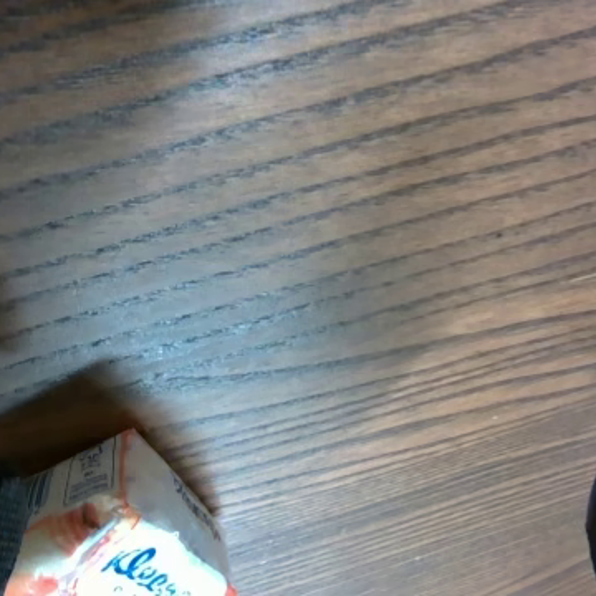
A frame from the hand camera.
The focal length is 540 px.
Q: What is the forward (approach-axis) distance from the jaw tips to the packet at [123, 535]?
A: 0.6 cm
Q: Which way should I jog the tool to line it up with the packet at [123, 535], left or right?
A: Left
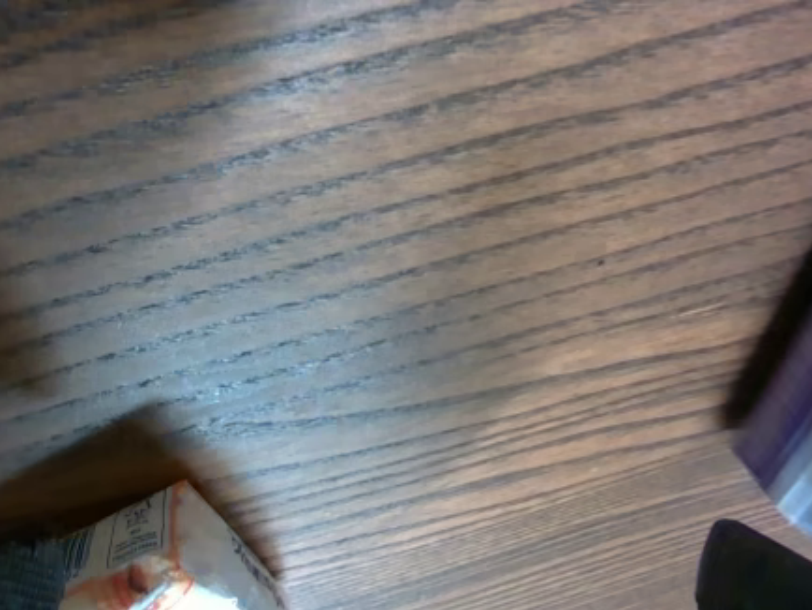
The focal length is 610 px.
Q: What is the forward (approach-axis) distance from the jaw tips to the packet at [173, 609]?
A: 0.6 cm
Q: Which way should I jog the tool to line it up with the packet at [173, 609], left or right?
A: Left
